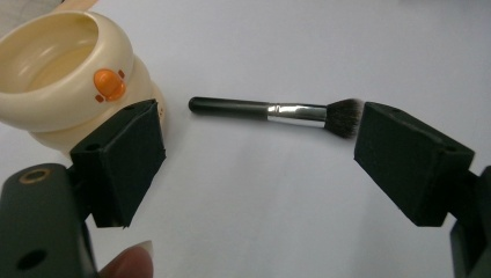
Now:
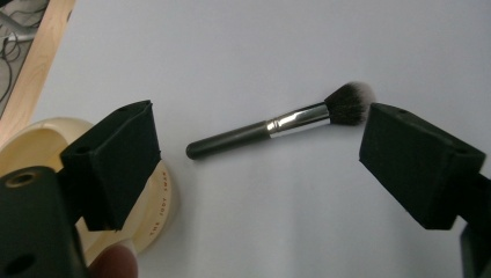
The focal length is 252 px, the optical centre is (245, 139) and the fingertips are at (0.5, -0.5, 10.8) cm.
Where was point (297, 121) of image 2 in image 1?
[296, 114]
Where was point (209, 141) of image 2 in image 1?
[212, 101]
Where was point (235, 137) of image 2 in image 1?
[237, 106]
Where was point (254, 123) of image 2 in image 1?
[257, 100]
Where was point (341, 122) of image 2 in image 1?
[333, 129]
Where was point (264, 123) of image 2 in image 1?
[267, 104]
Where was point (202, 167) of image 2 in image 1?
[196, 121]
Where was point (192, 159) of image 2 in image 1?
[192, 110]
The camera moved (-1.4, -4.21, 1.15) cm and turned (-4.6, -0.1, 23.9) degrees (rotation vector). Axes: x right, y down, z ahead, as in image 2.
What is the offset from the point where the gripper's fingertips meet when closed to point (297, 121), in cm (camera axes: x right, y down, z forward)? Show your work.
Same point in image 1: (296, 114)
Lens distortion: small
With the camera's turn undone = (296, 114) rotated by (4.6, 0.1, -23.9) degrees = (278, 75)
Parallax in y = 75 - 121 = -46 px
Pixels from centre = 75 - 139 = -64 px
Depth = (focal length × move down - pixels from centre × move ahead) / parallax = (252 × (-4.21) - (-64) × 1.15) / (-46) = (-1060.92 - (-73.6)) / (-46) = -987.32 / (-46) = 21.5 cm
Right of the camera = (x - centre x) × depth / focal length = (297 - 245) × 21.5 / 252 = 4.4 cm
Down from the camera = (y - centre y) × depth / focal length = (121 - 139) × 21.5 / 252 = -1.5 cm
From the fingertips = (right, down, depth) - fingertips = (4.4, -1.5, 21.5) - (0.5, -0.5, 10.8) = (3.9, -1.0, 10.7) cm
If I closed now, would that point be between the fingertips? no
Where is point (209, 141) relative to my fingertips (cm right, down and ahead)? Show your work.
Same point in image 1: (212, 101)
Lens distortion: small
With the camera's turn undone = (212, 101) rotated by (4.6, 0.1, -23.9) degrees = (195, 97)
Parallax in y = 97 - 141 = -44 px
Pixels from centre = 97 - 139 = -42 px
Depth = (focal length × move down - pixels from centre × move ahead) / parallax = (252 × (-4.21) - (-42) × 1.15) / (-44) = (-1060.92 - (-48.3)) / (-44) = -1012.62 / (-44) = 23.0 cm
Right of the camera = (x - centre x) × depth / focal length = (209 - 245) × 23.0 / 252 = -3.3 cm
Down from the camera = (y - centre y) × depth / focal length = (141 - 139) × 23.0 / 252 = 0.2 cm
From the fingertips = (right, down, depth) - fingertips = (-3.3, 0.2, 23.0) - (0.5, -0.5, 10.8) = (-3.8, 0.7, 12.2) cm
If I closed now, would that point be between the fingertips? no
